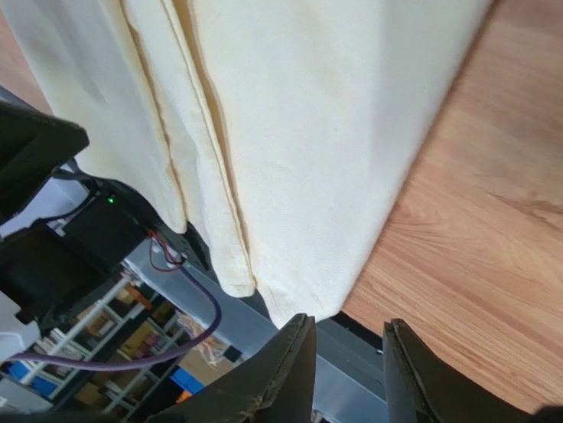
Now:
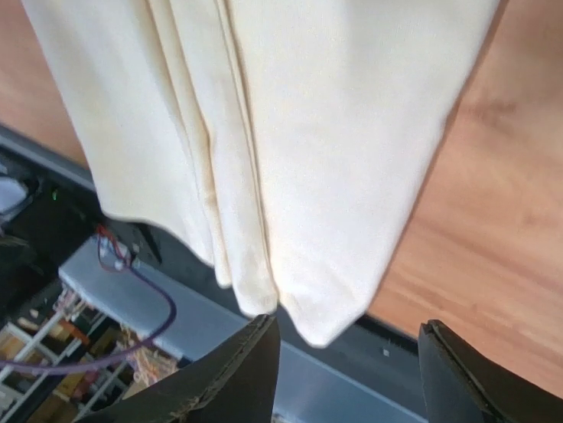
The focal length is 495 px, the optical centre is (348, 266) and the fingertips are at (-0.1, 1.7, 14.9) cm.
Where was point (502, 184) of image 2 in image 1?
[548, 276]
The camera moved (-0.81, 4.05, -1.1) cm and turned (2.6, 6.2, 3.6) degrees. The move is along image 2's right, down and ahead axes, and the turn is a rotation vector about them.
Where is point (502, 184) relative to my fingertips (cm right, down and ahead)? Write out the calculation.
In image 1: (548, 276)
Lens distortion: small
Without the rotation = (548, 276) rotated by (-2.6, -6.2, -3.6) degrees = (489, 287)
Disparity in y = 287 − 184 = 103 px
Pixels from centre = 287 − 266 = 21 px
Depth = (focal length × move down − pixels from centre × move ahead) ÷ disparity = (495 × 4.05 − 21 × (-1.1)) ÷ 103 = (2004.75 − (-23.1)) ÷ 103 = 2027.85 ÷ 103 = 19.7 cm
Right of the camera = (x − centre x) × depth ÷ focal length = (502 − 348) × 19.7 ÷ 495 = 6.1 cm
Down from the camera = (y − centre y) × depth ÷ focal length = (184 − 266) × 19.7 ÷ 495 = -3.3 cm
From the fingertips = (right, down, depth) − fingertips = (6.1, -3.3, 19.7) − (-0.1, 1.7, 14.9) = (6.2, -5.0, 4.8) cm
Is that point where the fingertips would close? no
